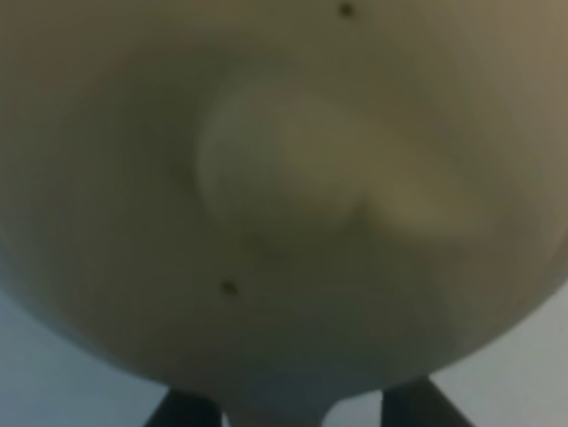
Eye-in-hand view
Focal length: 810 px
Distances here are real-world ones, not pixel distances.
Q1. Find the distance between point (519,418) and point (553,396). Tell me briefly.
A1. 0.9 centimetres

Q2. Is point (519,347) in excess of 7.4 centimetres from the lens? Answer yes or no.
A2. yes

Q3. What distance separates point (519,418) from the camera? Tell me briefly.
A3. Depth: 18.5 centimetres.

Q4. Report the point-to-point distance between point (39,347) and point (79,392). Tell me briefly.
A4. The distance is about 1.4 centimetres.

Q5. Looking at this photo, what's the depth of point (464,386)? Tell me briefly.
A5. Roughly 18.1 centimetres from the viewpoint.

Q6. Estimate the distance between the camera and point (553,396). Tell me briefly.
A6. It's about 18.3 centimetres away.

Q7. Does point (492,372) fall at a range of less than 12 centimetres from the camera? Answer yes or no.
A7. no

